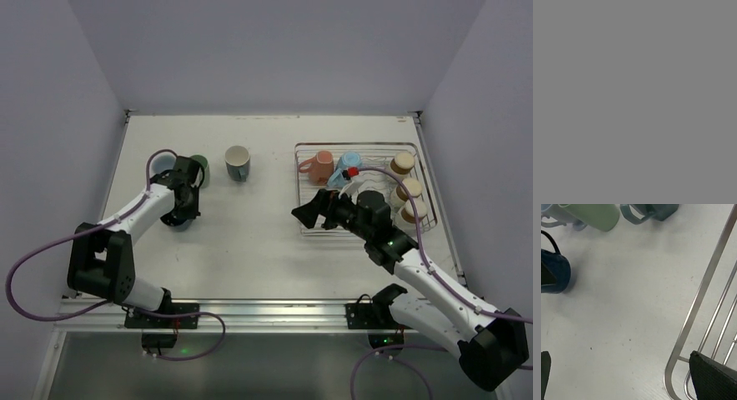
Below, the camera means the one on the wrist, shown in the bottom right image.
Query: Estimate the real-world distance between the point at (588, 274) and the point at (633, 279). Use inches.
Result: 4.9 inches
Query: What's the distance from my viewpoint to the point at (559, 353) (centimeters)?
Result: 47.0 centimeters
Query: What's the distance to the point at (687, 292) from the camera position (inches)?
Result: 13.7 inches
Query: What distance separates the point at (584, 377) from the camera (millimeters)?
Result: 411 millimeters
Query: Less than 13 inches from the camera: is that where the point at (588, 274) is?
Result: no
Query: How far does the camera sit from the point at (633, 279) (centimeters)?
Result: 41.7 centimeters
